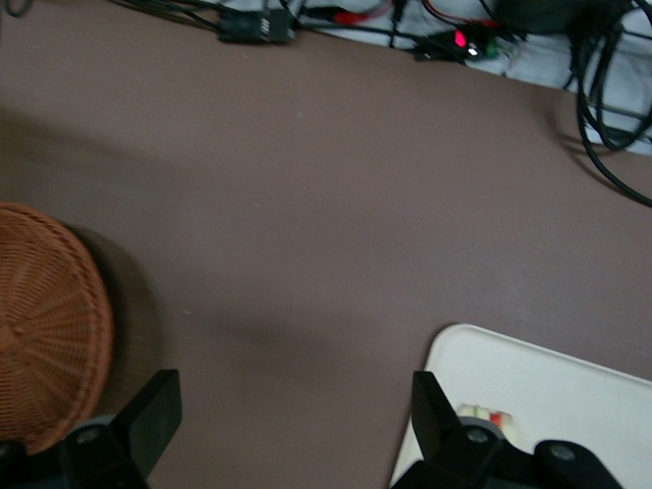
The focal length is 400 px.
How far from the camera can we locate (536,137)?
16.52 inches

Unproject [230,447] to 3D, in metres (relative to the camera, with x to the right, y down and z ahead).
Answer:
(-0.103, 0.207, 0.412)

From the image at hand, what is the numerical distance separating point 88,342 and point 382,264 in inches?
12.90

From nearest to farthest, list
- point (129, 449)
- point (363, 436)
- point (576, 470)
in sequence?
point (576, 470) → point (129, 449) → point (363, 436)

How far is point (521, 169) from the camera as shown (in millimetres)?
417

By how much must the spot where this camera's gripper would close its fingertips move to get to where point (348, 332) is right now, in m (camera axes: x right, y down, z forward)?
(0.033, 0.034, 0.250)

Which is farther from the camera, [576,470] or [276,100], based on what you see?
[276,100]

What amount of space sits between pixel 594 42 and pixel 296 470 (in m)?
0.534

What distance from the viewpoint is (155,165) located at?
459mm

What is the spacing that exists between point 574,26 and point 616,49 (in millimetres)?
51

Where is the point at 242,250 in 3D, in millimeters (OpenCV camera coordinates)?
(-95, 0, 436)

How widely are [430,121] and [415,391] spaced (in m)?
0.360

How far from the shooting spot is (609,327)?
0.389 meters

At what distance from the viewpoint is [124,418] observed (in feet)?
0.374

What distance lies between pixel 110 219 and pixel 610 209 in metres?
0.545

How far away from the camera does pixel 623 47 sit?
417mm

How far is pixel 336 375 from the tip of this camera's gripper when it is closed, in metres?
0.259

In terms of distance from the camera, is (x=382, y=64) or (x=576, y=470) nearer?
(x=576, y=470)

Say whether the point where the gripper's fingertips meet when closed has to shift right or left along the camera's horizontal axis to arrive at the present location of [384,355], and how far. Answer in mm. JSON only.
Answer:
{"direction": "right", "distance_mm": 70}

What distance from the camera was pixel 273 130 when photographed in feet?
1.476

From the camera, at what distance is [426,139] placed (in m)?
0.431

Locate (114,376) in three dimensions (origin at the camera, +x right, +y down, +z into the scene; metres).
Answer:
(-0.235, 0.139, 0.431)

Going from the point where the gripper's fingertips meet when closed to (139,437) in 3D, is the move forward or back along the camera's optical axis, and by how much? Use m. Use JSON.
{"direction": "back", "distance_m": 0.048}

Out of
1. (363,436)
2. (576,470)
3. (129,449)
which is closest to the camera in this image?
(576,470)

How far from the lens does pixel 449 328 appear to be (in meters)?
0.397

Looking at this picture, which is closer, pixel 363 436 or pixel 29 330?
pixel 363 436

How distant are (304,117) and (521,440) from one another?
1.329 feet
